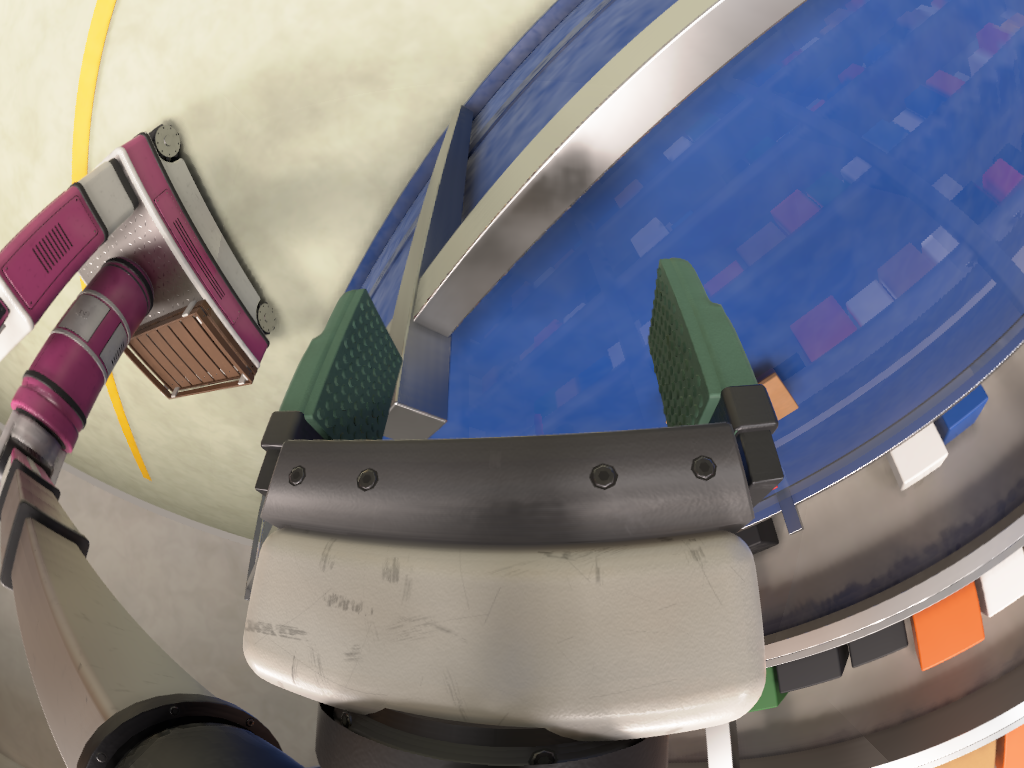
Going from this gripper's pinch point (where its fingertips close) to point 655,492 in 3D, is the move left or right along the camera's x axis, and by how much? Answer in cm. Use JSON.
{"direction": "right", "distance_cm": 2.3}

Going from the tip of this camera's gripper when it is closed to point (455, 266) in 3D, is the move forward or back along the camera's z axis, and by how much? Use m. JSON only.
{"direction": "forward", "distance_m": 0.096}

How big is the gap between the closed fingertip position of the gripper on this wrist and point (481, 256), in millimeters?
106

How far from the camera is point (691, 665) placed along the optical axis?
4.0cm

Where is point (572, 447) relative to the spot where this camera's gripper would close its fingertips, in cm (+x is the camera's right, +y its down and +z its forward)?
(1.0, 3.5, -6.3)

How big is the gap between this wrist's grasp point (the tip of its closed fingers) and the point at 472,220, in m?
0.134

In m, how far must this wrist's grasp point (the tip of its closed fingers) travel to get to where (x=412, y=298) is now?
0.162

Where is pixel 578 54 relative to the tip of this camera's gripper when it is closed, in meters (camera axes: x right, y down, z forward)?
(0.085, -0.401, 0.237)

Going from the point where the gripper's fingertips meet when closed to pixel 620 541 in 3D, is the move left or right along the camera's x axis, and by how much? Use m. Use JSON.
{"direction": "right", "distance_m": 0.017}

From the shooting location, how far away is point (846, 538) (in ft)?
3.451

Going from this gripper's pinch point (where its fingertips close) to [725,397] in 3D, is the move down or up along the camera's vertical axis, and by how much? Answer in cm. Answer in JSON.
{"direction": "down", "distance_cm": 2.7}

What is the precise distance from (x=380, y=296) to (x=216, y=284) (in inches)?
25.99

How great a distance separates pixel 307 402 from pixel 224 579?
566.8 cm

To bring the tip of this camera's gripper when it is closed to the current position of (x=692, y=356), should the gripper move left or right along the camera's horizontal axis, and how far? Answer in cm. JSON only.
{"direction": "right", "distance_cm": 4.3}

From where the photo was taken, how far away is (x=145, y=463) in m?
2.206

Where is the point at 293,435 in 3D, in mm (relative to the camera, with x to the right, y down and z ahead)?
(-55, 13, 85)

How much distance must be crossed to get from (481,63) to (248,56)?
0.608 m

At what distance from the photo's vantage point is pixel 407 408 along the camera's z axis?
0.709ft

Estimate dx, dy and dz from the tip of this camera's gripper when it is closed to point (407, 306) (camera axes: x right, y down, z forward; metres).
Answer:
(-0.077, -0.032, 0.141)

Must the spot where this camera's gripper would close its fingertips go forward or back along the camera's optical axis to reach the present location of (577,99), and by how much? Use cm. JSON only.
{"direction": "forward", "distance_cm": 4.7}
